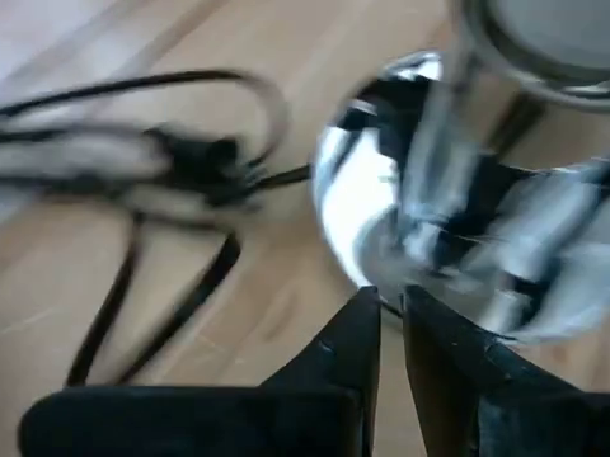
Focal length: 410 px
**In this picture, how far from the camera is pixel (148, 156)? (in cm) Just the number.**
16.8

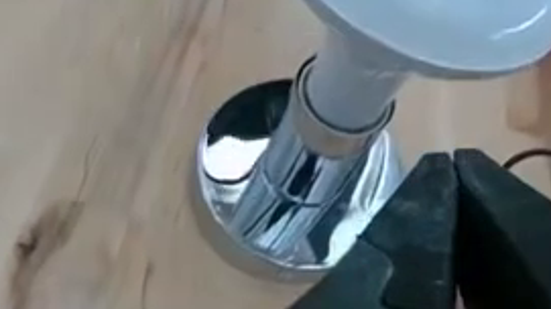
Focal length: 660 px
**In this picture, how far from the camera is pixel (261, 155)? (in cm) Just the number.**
29.7

